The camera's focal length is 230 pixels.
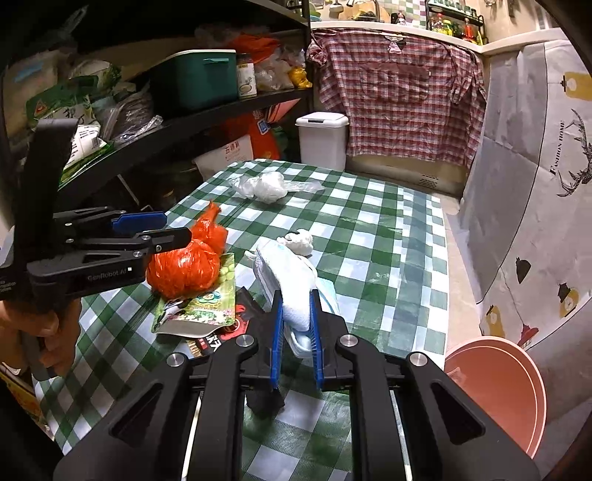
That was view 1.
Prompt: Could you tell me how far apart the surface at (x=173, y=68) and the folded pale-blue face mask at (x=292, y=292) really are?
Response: I get 54.2 centimeters.

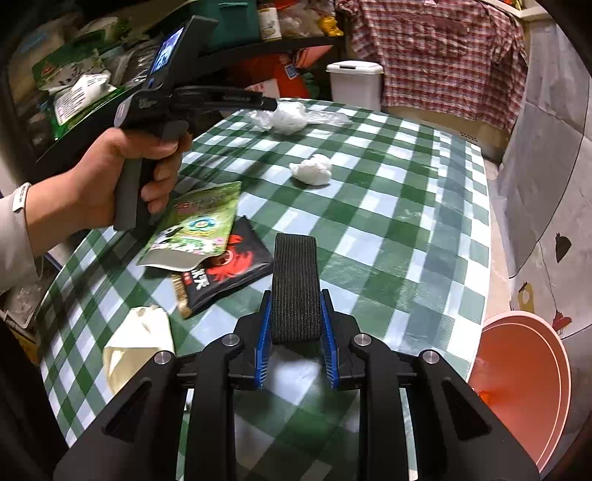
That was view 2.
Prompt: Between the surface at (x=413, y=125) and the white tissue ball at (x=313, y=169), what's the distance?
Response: They're about 25.3 centimeters apart.

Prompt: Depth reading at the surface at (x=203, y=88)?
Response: Roughly 14.4 centimeters.

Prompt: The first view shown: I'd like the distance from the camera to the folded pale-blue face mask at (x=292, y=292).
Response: Looks like 12.3 centimeters.

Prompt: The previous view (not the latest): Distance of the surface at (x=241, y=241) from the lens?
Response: 31.4 centimeters.

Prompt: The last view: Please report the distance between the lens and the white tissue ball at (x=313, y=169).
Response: It's 22.0 centimeters away.

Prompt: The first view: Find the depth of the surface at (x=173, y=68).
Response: Looks like 33.9 centimeters.

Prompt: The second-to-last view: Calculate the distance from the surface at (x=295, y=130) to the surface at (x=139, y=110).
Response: 81.5 centimeters or so.

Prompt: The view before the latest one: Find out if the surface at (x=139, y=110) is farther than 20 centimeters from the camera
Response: Yes

